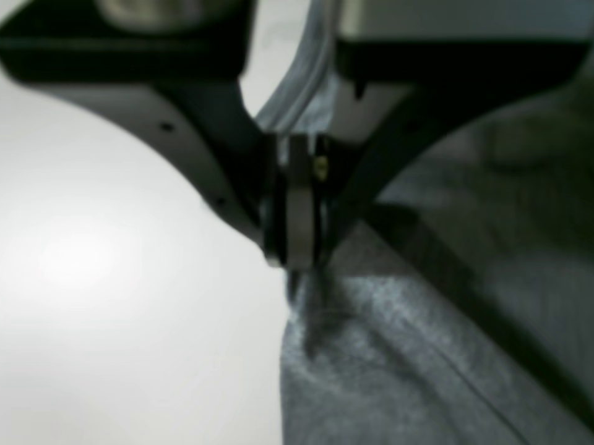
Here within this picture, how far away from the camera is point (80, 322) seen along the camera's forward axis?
18.0cm

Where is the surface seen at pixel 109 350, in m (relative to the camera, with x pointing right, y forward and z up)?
(-0.100, 0.177, -0.068)

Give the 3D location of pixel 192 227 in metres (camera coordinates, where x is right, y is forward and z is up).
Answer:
(-0.061, 0.191, -0.003)

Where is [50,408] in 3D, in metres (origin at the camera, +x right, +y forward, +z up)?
(-0.128, 0.171, -0.097)

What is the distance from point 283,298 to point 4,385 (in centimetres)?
15.5

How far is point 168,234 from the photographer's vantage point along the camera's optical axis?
0.623 feet

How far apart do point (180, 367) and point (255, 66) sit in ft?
0.60

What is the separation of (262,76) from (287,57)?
0.02 metres

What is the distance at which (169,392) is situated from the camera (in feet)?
0.56

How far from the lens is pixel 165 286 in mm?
184

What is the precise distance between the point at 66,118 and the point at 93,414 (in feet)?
0.56

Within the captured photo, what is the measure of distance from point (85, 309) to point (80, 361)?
2.6cm

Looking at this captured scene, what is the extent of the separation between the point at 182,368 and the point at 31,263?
105mm

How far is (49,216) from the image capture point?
19.3 centimetres

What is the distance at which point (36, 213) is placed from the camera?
193mm

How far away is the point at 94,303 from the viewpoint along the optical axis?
0.597ft

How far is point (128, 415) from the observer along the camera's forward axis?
0.17m

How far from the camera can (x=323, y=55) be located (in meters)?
0.21
